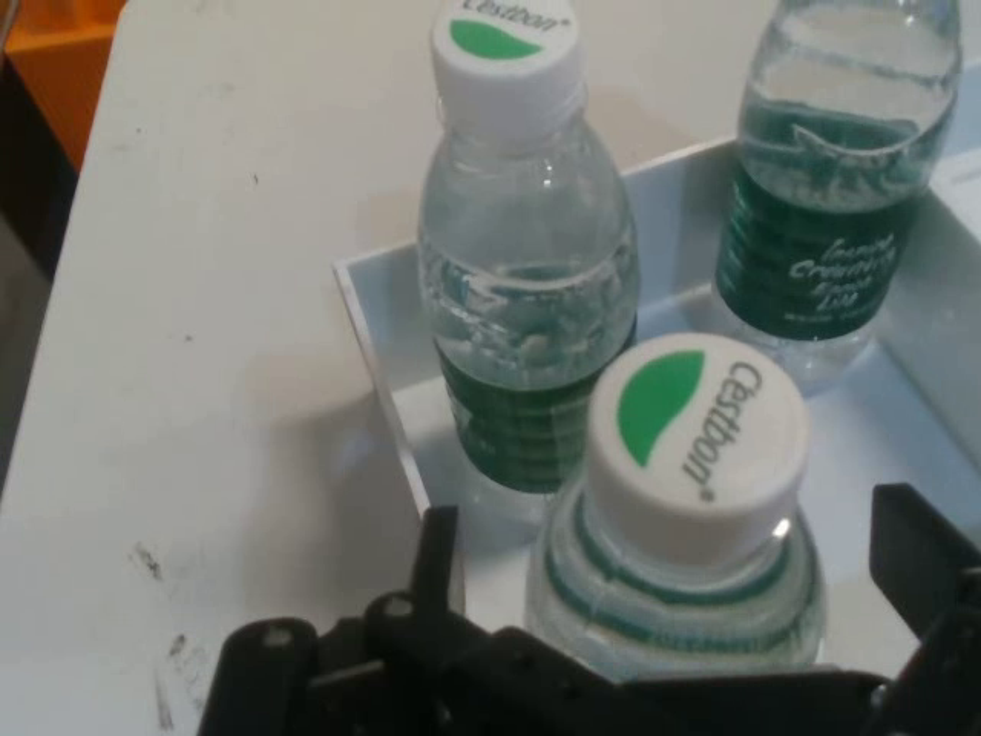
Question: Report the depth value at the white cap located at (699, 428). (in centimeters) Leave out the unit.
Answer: 13.2

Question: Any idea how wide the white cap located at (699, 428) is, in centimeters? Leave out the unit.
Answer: 3.0

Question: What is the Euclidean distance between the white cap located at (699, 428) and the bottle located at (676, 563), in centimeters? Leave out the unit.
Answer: 2.2

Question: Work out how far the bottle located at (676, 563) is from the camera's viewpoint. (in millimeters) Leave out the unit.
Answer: 140

